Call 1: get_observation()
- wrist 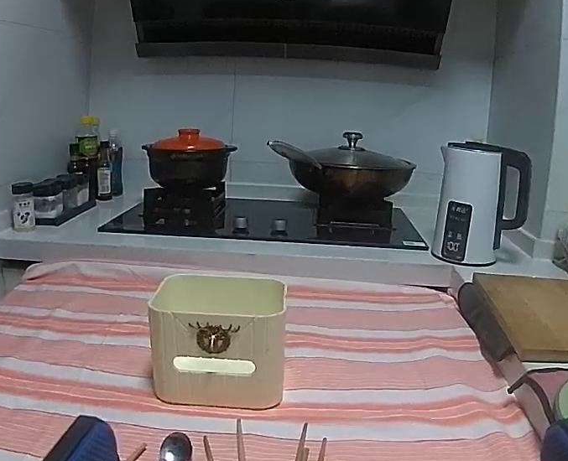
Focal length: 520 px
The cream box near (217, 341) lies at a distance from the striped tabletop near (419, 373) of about 28.9 cm.
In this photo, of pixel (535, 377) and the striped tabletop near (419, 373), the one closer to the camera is pixel (535, 377).
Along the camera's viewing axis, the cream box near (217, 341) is 57.0 cm out.
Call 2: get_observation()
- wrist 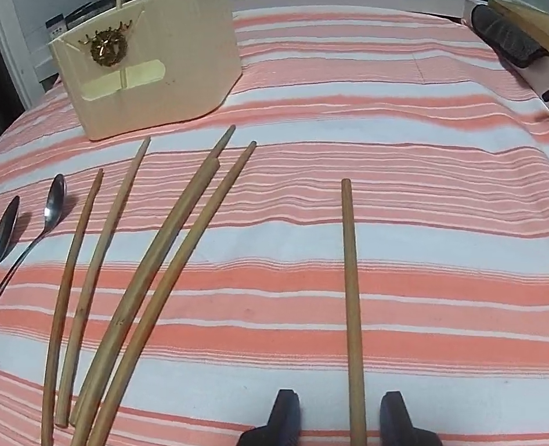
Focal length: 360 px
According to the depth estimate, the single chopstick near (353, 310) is 14.8 cm from the camera.
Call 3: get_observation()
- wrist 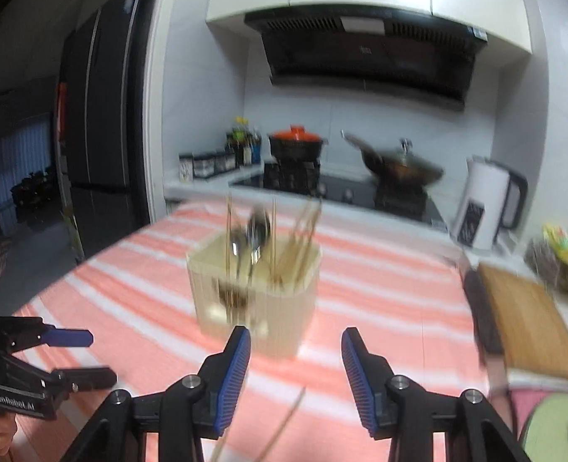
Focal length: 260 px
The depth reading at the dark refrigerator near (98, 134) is 91.3 cm.
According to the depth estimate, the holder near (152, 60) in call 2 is 27.4 cm from the camera.
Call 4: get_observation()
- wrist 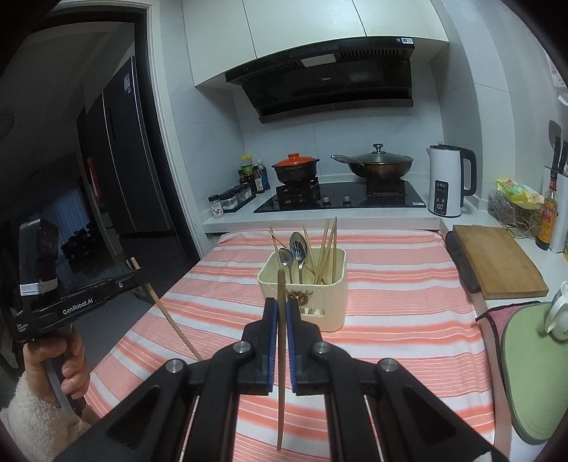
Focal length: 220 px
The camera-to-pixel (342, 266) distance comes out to 38.5 cm.
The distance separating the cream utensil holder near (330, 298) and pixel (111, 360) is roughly 56.8 cm.
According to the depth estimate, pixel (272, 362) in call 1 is 58.3 cm from the camera.
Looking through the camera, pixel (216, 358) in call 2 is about 14.4 cm away.
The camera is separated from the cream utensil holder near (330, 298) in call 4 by 36.2 cm.
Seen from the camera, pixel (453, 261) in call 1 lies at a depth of 99.9 cm.
